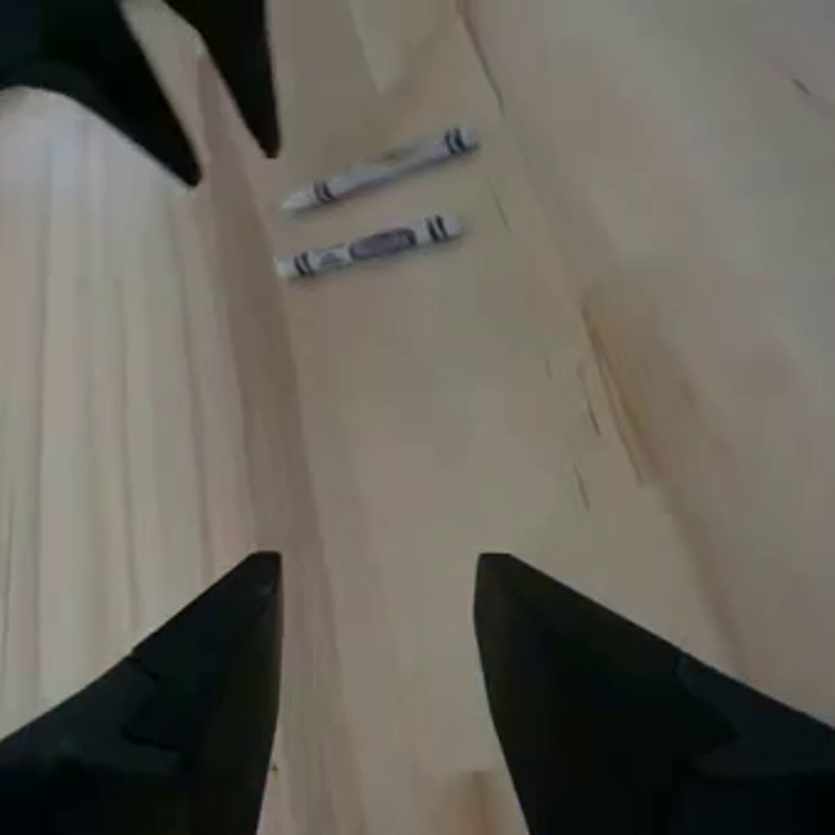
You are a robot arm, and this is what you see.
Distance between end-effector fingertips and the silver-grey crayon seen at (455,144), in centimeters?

My estimate: 25.7 centimeters.

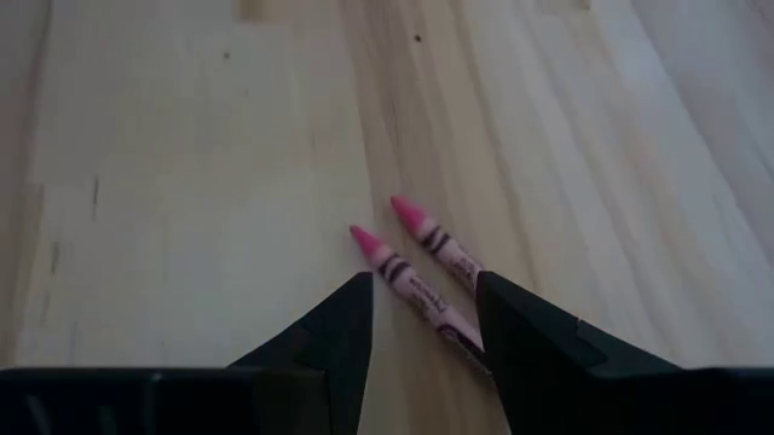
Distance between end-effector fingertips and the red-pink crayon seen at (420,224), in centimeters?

My estimate: 2.8 centimeters.

